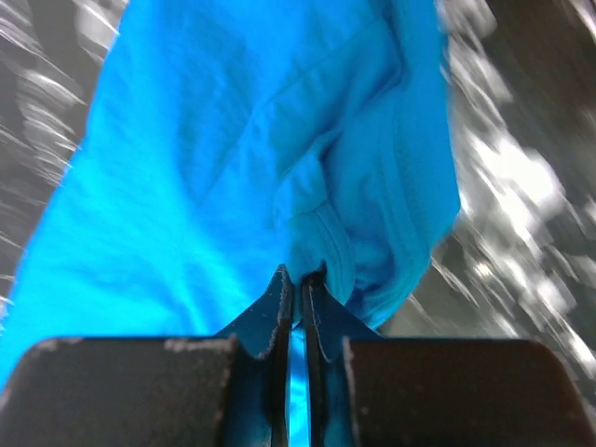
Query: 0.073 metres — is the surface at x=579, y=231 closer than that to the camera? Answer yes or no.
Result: no
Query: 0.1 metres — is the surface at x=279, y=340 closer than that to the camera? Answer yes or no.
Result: yes
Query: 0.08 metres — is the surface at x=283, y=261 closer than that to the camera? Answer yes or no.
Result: no
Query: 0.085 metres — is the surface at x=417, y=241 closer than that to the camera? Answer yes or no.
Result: no
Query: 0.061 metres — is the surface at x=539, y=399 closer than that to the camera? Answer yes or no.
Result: yes
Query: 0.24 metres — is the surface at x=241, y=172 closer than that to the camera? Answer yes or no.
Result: yes
